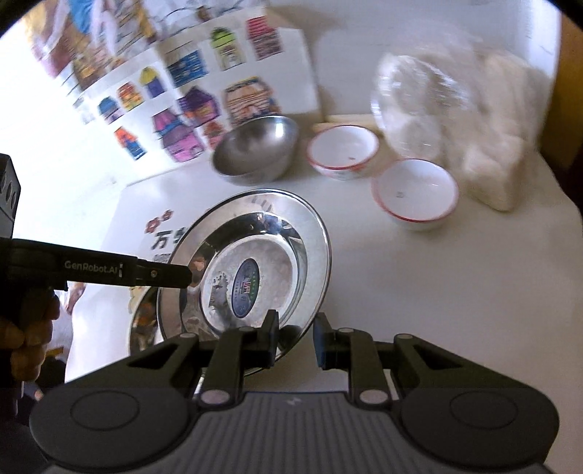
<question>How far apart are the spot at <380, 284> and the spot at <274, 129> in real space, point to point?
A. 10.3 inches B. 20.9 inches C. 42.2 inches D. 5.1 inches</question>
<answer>A. 10.3 inches</answer>
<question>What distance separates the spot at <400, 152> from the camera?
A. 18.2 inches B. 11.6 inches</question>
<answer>B. 11.6 inches</answer>
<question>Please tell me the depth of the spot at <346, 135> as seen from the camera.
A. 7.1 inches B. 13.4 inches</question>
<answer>B. 13.4 inches</answer>
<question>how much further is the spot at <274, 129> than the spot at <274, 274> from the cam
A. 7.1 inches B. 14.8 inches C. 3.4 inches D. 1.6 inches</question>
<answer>A. 7.1 inches</answer>
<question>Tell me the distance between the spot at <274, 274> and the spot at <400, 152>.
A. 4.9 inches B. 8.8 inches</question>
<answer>B. 8.8 inches</answer>
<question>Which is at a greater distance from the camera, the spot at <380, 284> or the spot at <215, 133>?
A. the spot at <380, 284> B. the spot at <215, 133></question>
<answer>B. the spot at <215, 133></answer>
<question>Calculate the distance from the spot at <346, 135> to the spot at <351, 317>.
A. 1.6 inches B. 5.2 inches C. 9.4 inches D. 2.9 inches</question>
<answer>C. 9.4 inches</answer>
